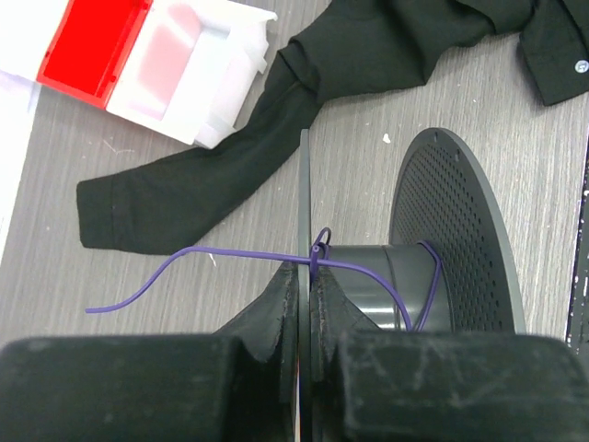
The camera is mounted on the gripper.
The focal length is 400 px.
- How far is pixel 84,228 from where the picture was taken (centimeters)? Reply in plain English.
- The distance between the lens and pixel 84,228 is 52.2 centimeters.
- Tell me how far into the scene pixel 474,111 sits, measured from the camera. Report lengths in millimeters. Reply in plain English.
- From the lens, pixel 474,111 is about 405 millimeters away.
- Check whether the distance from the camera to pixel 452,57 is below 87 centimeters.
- Yes
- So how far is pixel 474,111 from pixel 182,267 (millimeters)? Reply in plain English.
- The direct distance between pixel 474,111 and pixel 182,267 works out to 372 millimeters.
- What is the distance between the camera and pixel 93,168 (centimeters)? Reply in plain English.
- The range from the camera to pixel 93,168 is 54.6 centimeters.
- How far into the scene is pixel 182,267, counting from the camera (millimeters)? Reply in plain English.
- From where the picture was taken, pixel 182,267 is about 484 millimeters away.
